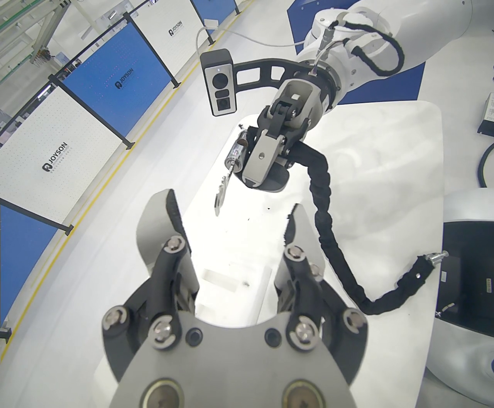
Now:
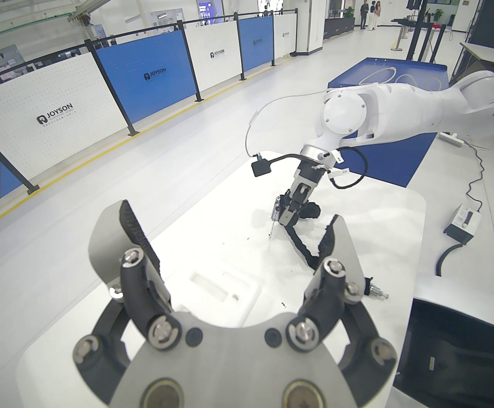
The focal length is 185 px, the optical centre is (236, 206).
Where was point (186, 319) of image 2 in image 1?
on the gripper
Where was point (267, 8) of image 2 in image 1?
out of view
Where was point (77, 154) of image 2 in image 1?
[92, 184]
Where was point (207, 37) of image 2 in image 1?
[160, 15]
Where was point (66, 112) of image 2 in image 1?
[64, 151]
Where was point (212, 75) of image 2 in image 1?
[179, 54]
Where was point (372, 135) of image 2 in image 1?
moved
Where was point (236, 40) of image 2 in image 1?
[189, 4]
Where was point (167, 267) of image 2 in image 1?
hidden
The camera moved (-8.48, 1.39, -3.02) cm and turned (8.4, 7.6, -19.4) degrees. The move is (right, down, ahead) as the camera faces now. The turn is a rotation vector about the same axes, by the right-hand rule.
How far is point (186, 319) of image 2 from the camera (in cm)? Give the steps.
Same point in image 1: it moves with the camera, so can't triangulate
Depth ≈ 6.4 cm
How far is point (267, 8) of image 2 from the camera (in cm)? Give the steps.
Same point in image 1: out of view, so can't triangulate
Depth ≈ 395.5 cm
